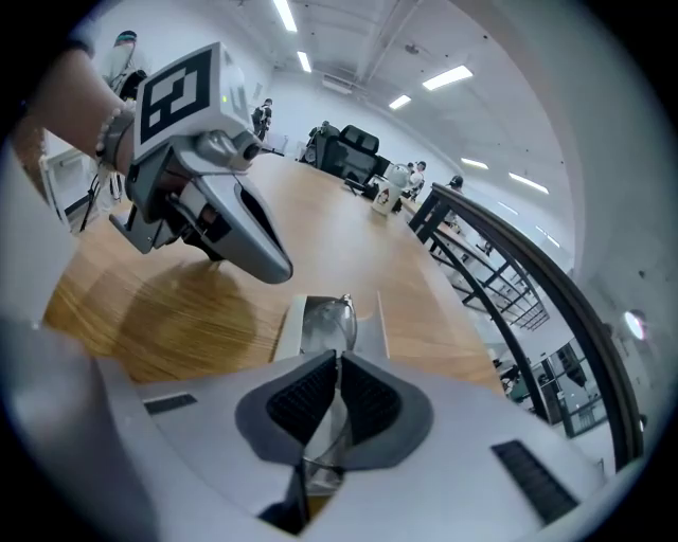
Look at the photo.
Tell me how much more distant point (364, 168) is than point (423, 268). Roughly 847 millimetres.
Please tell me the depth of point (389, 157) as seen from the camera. I'd estimate 4445 millimetres.
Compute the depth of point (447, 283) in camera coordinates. Roughly 420 millimetres from the viewpoint.
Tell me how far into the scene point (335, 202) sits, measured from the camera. It's roughly 497 millimetres from the lens.
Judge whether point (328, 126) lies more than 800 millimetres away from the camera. yes
